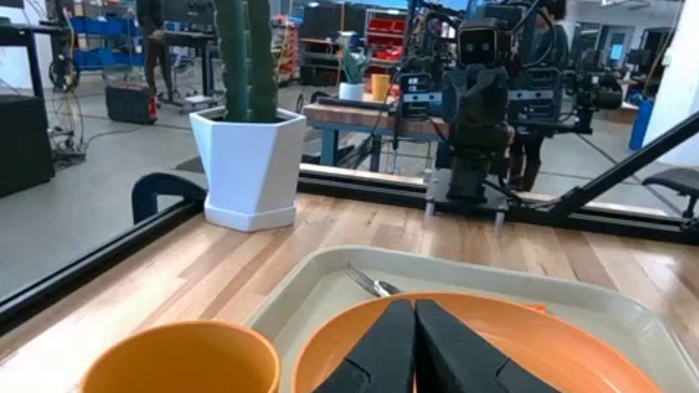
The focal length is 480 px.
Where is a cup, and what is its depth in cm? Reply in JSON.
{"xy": [179, 371], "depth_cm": 22.2}
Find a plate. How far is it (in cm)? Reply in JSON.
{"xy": [576, 368], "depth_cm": 36.2}
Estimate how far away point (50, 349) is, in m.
0.359
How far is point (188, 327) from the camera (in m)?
0.221
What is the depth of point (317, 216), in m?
0.680
